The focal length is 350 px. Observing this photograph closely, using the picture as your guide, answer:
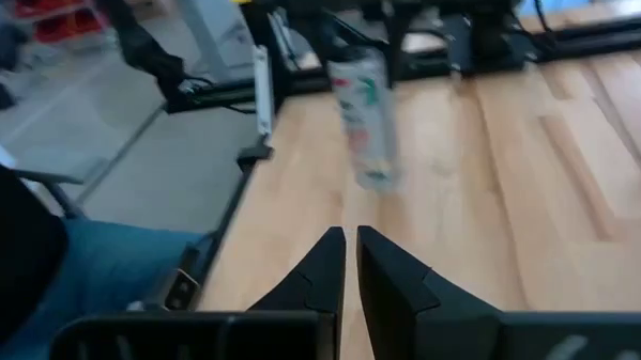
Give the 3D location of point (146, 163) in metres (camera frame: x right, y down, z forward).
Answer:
(-1.106, -0.103, 2.190)

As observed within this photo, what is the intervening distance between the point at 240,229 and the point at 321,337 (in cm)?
43.1

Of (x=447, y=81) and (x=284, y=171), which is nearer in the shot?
(x=284, y=171)

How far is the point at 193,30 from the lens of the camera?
2416mm

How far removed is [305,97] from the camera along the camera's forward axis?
65.2cm

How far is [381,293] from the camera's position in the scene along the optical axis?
7.4cm

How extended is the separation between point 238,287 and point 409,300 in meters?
0.356

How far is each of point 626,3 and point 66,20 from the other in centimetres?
491.0

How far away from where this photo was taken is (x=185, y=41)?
10.801 feet

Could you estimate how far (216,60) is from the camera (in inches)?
101.40

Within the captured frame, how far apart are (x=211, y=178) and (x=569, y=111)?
1.719 metres

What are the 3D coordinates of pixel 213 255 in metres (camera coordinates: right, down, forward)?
(-0.132, 0.094, 0.429)

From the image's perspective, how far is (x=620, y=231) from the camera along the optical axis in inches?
12.74

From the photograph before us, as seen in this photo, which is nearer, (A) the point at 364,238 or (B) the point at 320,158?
(A) the point at 364,238

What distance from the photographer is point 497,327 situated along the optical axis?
0.113 ft

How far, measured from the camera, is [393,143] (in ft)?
1.203

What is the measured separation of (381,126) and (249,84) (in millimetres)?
444

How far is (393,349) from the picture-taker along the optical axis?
0.221ft

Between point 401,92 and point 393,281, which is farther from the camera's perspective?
point 401,92

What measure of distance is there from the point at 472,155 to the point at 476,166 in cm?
2.1

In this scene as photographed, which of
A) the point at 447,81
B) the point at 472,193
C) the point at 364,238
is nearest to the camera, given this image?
the point at 364,238

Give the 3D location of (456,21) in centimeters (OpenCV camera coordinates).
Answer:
(25.5, -29.6, 64.2)

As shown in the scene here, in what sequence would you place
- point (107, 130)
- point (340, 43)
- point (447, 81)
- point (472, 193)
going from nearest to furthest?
1. point (340, 43)
2. point (472, 193)
3. point (447, 81)
4. point (107, 130)
